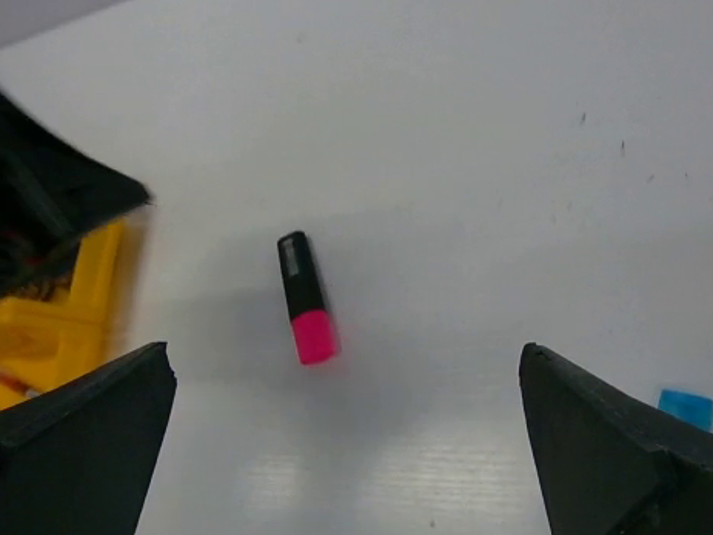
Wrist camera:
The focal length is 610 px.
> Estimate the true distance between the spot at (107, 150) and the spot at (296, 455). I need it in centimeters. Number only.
38.7
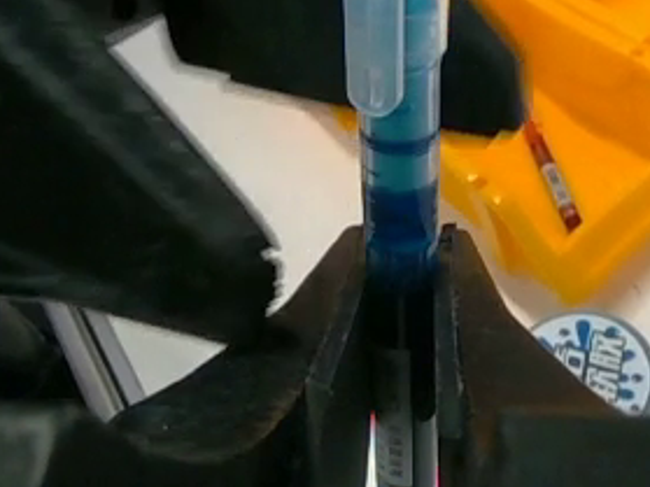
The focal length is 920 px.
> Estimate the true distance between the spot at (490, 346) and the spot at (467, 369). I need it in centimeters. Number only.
0.7
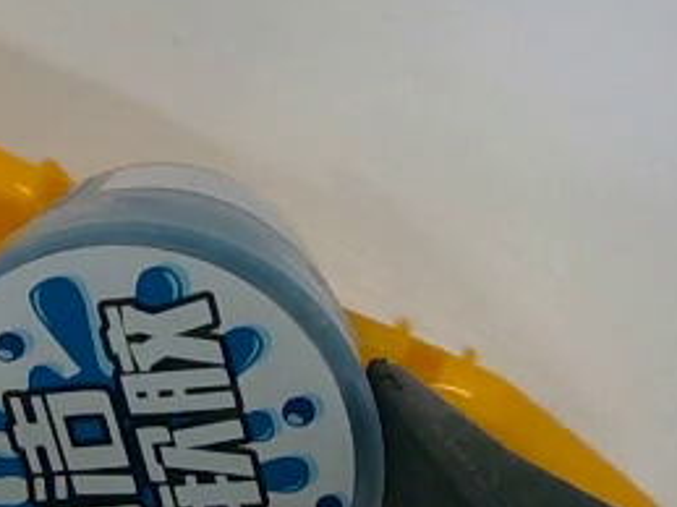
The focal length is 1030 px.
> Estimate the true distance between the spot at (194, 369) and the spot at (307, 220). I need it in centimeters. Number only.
17.8
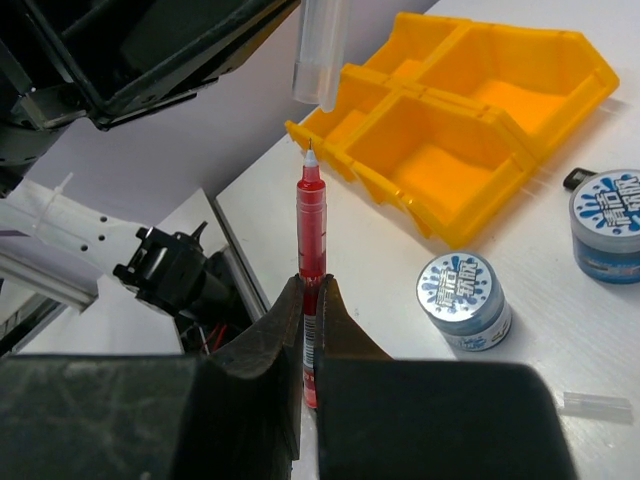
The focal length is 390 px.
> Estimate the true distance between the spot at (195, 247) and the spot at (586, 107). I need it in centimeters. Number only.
43.7
